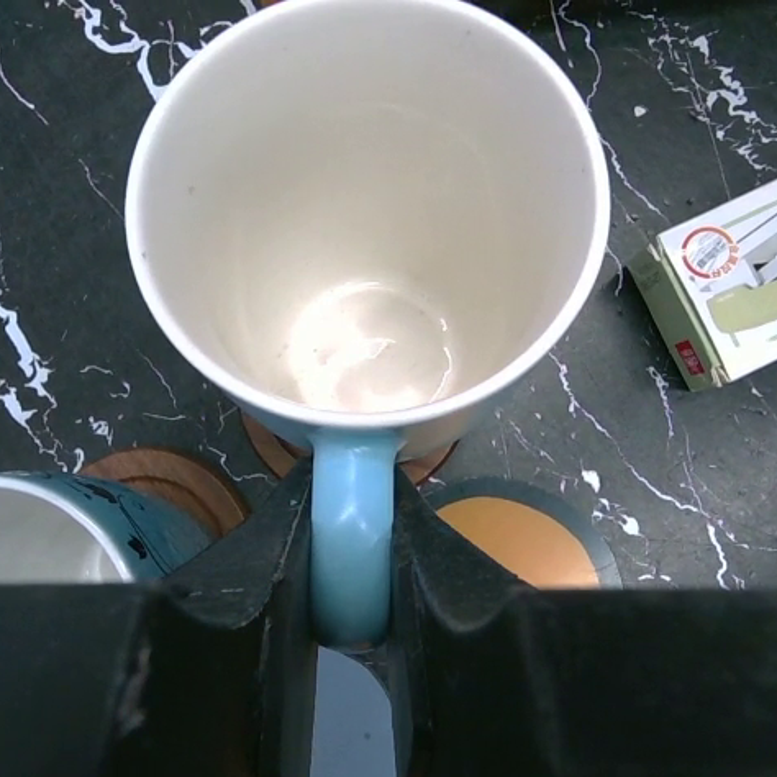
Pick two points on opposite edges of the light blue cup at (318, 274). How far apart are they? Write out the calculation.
Real size ≈ 7.6 cm
Edges: (134, 164), (508, 389)
Apparent size = sqrt((508 - 134)^2 + (389 - 164)^2) = 436 px
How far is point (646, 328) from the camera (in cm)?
24.4
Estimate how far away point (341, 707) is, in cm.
23.9
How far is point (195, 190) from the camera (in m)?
0.13
